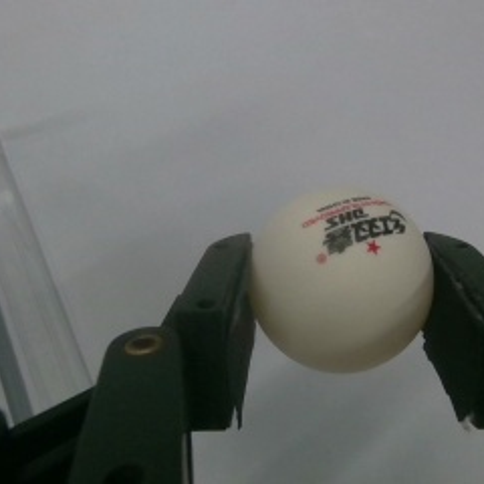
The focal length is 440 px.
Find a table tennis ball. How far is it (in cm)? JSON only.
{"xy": [343, 273], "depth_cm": 6.5}
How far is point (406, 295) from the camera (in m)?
0.070
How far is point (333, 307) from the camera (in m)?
0.068
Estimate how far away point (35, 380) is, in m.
0.154
